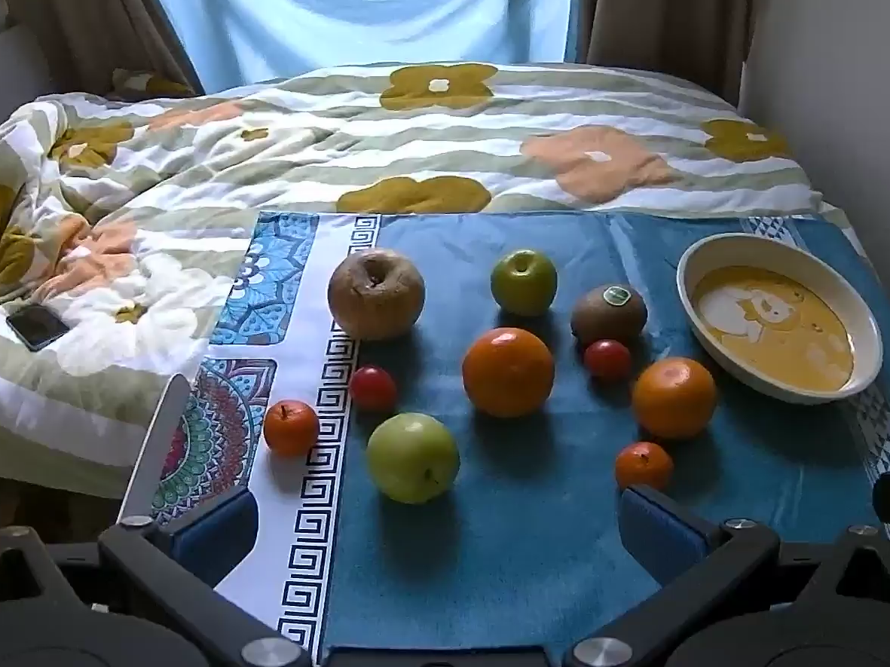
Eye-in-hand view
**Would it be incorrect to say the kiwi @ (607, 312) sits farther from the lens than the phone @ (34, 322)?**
yes

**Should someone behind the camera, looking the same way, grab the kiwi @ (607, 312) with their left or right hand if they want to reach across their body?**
left

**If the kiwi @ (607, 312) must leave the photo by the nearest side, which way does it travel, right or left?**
right

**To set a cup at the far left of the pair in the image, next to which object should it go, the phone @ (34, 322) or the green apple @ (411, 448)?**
the phone

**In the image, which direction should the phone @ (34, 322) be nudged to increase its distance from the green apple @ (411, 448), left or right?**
left

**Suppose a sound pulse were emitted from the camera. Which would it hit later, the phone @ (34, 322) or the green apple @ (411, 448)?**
the phone

